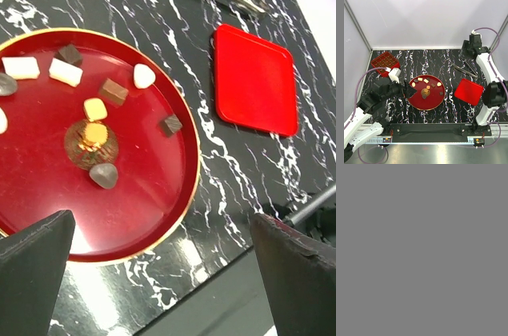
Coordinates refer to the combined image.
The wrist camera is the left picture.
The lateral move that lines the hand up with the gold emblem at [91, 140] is 4 inches left.
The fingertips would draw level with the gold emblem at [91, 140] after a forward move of 8 inches.
